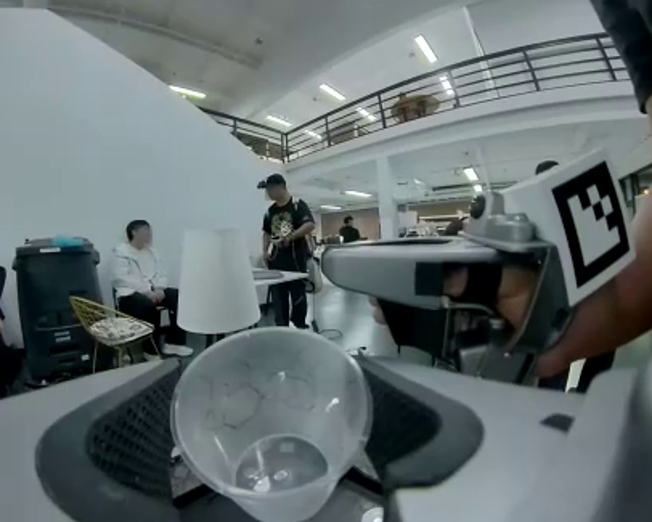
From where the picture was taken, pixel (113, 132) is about 156.4 cm away.
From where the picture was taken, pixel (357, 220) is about 817.7 cm away.
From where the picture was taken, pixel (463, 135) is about 335.8 cm away.
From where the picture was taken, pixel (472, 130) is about 325.5 cm away.
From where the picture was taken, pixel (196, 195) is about 244.5 cm away.
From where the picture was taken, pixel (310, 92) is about 640.6 cm away.
